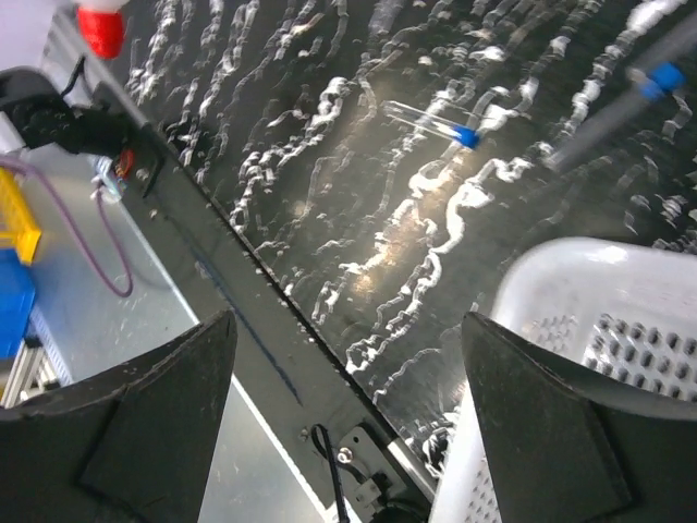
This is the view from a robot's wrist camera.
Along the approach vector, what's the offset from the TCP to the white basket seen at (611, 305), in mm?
Around 77 mm to go.
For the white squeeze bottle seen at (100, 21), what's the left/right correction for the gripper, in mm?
Looks like 213 mm left.
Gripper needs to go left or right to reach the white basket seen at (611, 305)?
The white basket seen at (611, 305)? right.
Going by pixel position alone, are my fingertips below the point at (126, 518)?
No.
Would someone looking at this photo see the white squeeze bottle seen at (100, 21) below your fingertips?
No.
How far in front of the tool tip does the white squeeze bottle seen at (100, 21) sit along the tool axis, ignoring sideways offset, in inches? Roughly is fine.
Roughly 12 in ahead of the tips.
